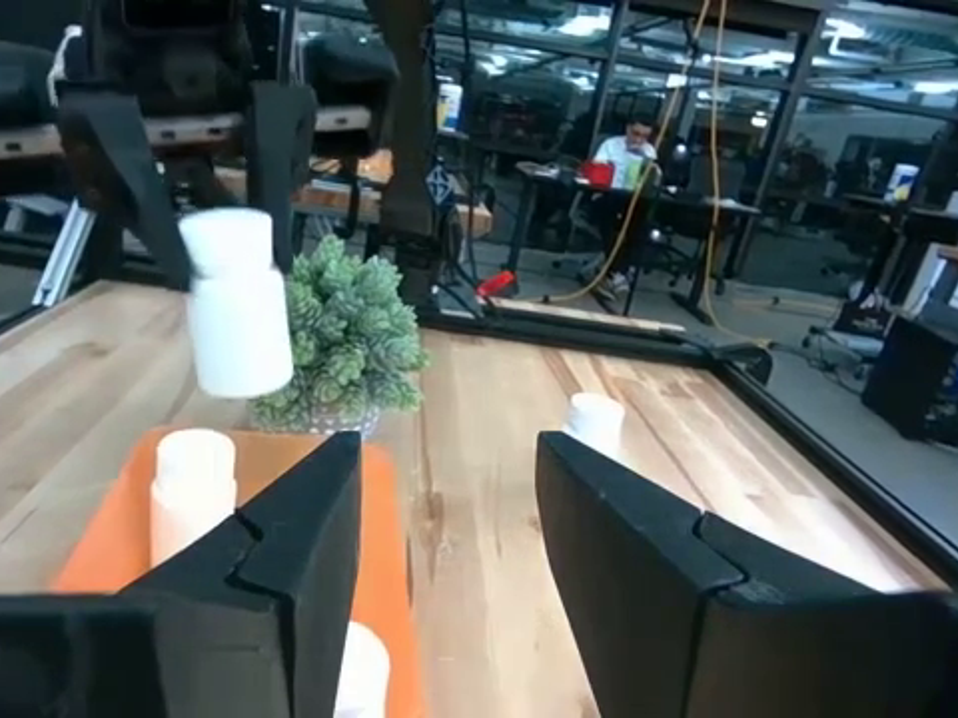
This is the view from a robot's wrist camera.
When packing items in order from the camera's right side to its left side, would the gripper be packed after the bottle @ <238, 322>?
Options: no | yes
no

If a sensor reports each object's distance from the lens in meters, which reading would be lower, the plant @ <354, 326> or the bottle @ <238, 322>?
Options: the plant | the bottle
the bottle

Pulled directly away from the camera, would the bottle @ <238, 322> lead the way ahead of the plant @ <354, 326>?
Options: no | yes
no

